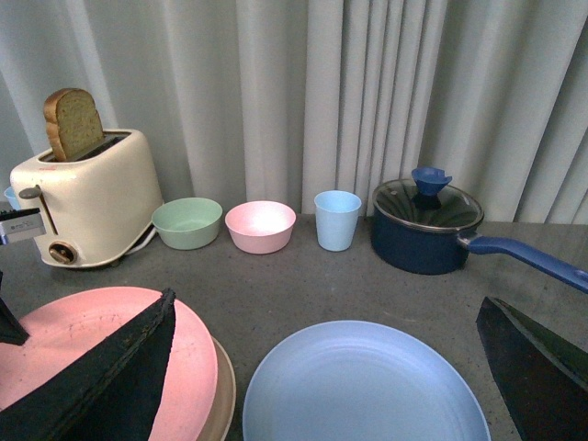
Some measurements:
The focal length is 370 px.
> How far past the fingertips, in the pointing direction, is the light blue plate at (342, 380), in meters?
0.179
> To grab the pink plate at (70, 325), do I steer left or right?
left
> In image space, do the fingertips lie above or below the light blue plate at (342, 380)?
above
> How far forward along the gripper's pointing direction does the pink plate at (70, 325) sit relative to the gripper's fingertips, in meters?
0.212
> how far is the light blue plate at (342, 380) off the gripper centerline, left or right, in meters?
right by 0.043
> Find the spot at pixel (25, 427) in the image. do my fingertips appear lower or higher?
higher
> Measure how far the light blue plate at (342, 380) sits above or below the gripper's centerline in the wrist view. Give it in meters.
down by 0.271
